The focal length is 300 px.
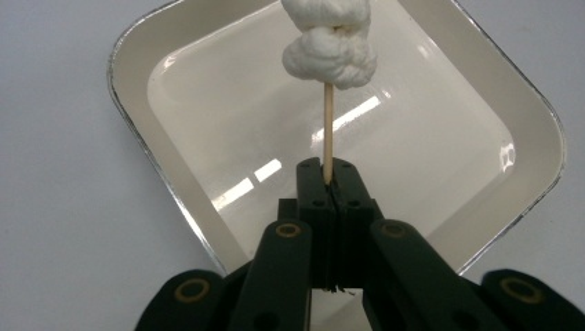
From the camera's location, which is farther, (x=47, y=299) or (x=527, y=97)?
(x=527, y=97)

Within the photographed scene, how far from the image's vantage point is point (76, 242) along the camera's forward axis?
112 millimetres

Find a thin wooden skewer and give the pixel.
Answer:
(329, 131)

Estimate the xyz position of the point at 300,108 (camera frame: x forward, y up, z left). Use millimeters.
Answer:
(134, 26, -3)

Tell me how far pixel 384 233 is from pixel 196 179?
3.15 inches

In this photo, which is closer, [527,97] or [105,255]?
[105,255]

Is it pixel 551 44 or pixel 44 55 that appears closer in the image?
pixel 44 55

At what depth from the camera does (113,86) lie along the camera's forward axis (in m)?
0.110

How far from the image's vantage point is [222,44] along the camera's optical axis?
0.453 feet

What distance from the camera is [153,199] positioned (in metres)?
0.119

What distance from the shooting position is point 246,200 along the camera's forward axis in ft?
0.399

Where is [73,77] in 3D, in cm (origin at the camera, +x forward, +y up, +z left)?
(12.9, 3.8, 9.5)

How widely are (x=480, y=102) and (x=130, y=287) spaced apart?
0.174 metres

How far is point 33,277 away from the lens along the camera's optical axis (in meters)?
0.107

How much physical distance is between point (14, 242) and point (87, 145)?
1.68 inches

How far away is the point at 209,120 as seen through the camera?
5.06 inches

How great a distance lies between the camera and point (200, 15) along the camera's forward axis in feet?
0.428

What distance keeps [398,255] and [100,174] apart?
116 mm

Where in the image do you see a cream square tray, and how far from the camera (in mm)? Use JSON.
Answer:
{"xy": [180, 62], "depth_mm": 134}
